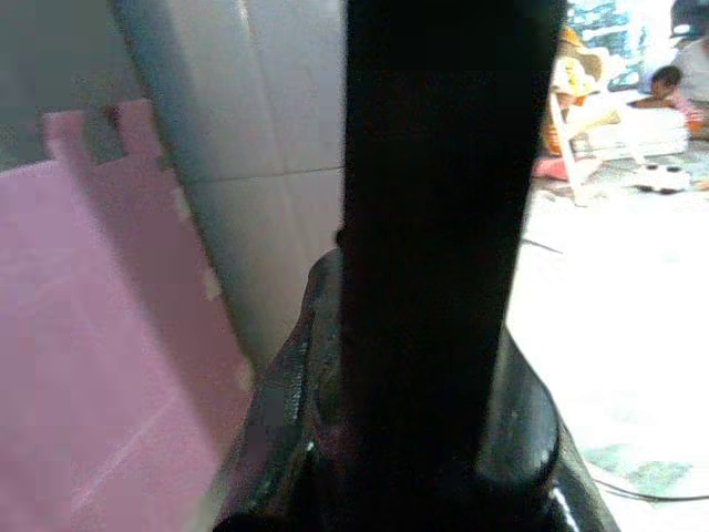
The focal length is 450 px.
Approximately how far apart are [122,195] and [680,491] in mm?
1060

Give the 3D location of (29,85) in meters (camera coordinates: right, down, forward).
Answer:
(-0.253, -0.137, 0.352)

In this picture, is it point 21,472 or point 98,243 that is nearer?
point 21,472

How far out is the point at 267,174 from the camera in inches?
23.80

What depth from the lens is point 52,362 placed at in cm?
34.1

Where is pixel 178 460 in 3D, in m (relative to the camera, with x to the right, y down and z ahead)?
(-0.180, 0.201, 0.457)

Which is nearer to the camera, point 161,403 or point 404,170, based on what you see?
point 404,170

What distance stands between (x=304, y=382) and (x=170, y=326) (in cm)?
45.3

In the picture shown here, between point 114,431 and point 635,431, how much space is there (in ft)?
3.406

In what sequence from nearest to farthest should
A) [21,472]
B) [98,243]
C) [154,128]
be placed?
[21,472]
[98,243]
[154,128]

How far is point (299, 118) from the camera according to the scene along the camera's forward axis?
0.555 m

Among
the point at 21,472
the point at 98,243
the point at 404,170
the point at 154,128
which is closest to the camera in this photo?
the point at 404,170

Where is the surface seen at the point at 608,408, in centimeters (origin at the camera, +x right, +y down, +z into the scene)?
(59.2, 34.3, 105.2)

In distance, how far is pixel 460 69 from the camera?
0.048 meters

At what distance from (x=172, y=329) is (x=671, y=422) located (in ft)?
3.484

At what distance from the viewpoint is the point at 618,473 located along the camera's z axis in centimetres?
90.4

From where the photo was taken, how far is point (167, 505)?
1.428 feet

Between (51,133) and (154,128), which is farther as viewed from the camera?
(154,128)

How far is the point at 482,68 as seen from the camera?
0.048m

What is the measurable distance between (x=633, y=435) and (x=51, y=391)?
3.556 ft

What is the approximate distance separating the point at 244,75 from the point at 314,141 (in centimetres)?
11.4

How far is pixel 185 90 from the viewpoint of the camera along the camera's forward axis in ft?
1.895

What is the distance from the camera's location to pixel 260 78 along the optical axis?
546 millimetres
